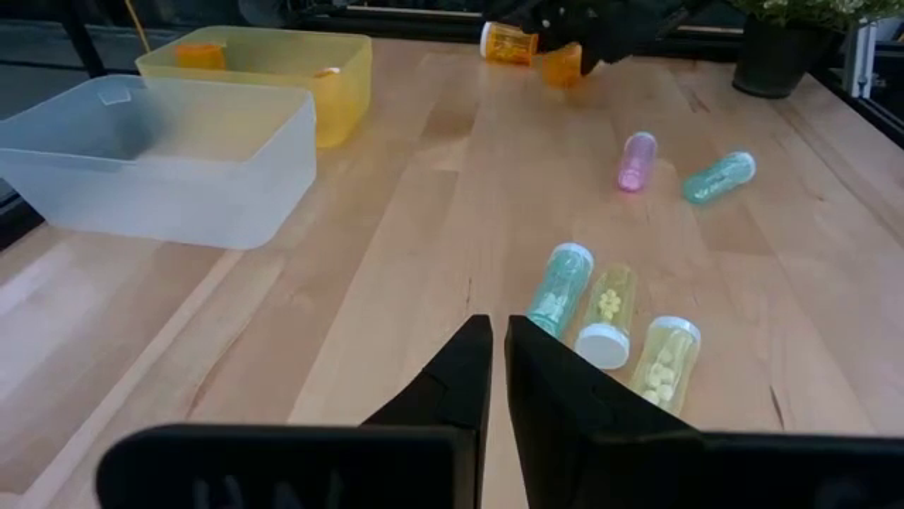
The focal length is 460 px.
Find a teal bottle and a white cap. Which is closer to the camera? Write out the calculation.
Teal bottle: pixel (708, 184), depth ≈ 37.4 cm
White cap: pixel (601, 344), depth ≈ 24.1 cm
Depths: 24.1 < 37.4
Closer: white cap
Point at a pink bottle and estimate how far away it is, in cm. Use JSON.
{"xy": [639, 156], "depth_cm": 39.1}
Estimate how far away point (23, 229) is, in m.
0.325
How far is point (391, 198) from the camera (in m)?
0.375
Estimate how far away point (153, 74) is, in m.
0.397
